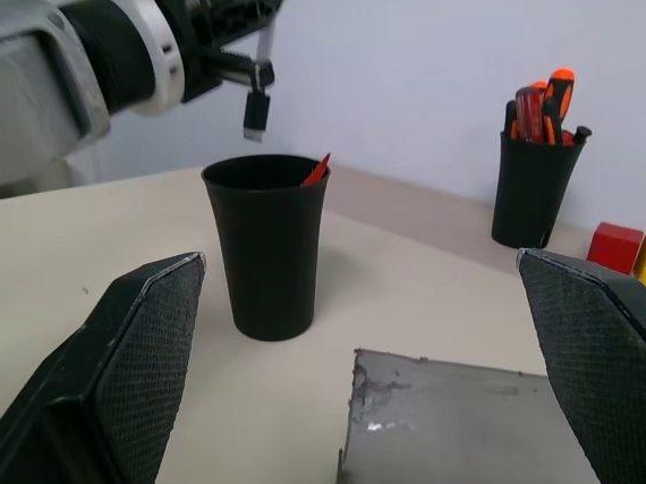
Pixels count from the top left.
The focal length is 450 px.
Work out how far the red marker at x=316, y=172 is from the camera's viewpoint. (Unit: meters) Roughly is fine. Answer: 0.30 m
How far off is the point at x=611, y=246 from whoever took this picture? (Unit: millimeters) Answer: 422 mm
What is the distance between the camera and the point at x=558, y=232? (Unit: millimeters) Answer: 506 mm
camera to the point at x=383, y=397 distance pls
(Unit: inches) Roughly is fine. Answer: 9 in
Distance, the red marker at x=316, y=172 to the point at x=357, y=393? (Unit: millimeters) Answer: 143 mm
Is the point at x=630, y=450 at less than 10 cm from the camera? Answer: Yes
